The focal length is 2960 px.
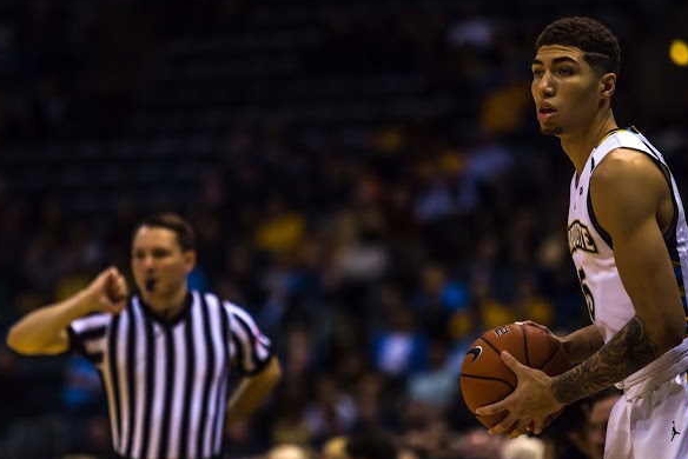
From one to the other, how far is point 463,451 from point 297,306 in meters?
9.38

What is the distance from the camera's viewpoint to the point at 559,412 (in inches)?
328

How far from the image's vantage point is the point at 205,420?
11839 millimetres

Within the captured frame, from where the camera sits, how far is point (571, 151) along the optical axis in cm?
858

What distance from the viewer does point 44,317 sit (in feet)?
37.5

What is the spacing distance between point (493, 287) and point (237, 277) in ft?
10.7

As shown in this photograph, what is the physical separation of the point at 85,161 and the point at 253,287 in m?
8.93

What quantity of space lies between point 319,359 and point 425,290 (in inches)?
47.0

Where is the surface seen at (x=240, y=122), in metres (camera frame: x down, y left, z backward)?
(-1.31, 1.27, -36.42)

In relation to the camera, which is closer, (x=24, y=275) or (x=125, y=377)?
(x=125, y=377)

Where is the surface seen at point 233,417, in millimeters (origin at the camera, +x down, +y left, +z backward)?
(806, 472, -12690)

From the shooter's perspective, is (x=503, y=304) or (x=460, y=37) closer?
(x=503, y=304)

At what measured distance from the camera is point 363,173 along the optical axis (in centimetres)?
3069

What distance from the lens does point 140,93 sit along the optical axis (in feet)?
131

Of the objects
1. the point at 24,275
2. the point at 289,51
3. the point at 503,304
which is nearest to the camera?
the point at 503,304

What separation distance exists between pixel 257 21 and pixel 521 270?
48.7 feet

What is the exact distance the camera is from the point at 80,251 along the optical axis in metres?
32.2

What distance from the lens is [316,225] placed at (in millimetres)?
30798

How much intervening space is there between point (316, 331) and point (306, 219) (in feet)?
12.8

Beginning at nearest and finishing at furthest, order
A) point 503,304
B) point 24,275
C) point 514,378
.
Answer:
1. point 514,378
2. point 503,304
3. point 24,275

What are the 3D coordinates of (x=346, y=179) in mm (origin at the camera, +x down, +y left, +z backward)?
(-530, -31, -31317)

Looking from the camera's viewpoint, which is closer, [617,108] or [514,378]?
[514,378]

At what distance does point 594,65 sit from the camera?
27.6 feet
